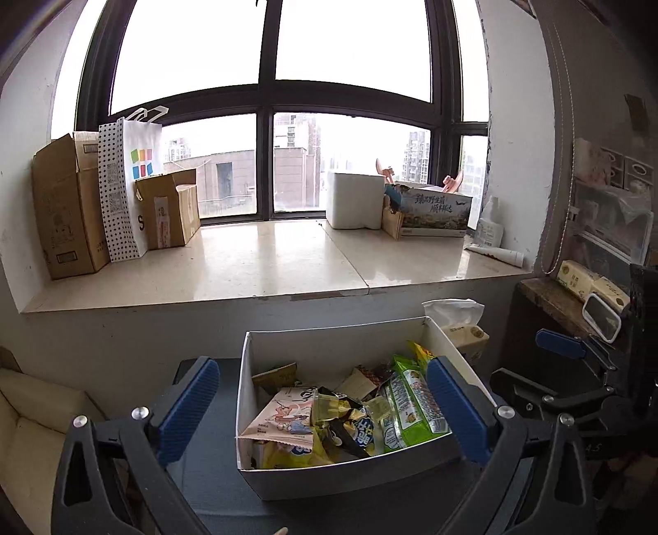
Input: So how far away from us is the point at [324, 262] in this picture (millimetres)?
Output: about 554 mm
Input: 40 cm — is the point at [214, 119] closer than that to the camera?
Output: no
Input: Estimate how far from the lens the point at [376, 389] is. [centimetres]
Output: about 35.9 cm
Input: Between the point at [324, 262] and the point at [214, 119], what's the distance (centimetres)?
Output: about 68.1 cm
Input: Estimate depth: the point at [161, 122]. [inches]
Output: about 24.4 in
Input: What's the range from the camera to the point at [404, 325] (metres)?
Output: about 0.385 m
